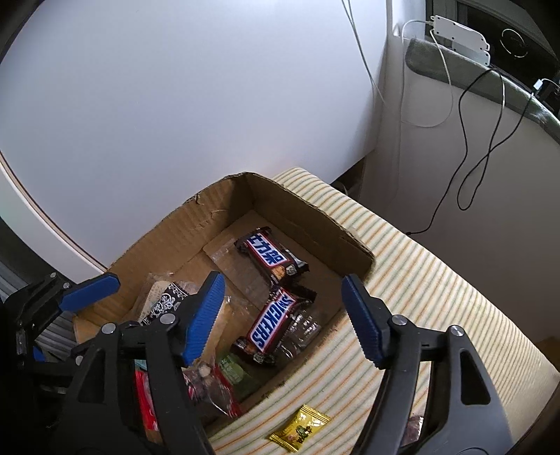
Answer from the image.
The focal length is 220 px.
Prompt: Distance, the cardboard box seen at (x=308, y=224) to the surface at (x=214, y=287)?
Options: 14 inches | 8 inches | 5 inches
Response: 5 inches

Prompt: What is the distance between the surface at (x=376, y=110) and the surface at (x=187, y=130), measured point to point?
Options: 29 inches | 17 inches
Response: 17 inches

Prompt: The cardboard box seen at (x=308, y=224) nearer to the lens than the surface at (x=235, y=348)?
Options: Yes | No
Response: No

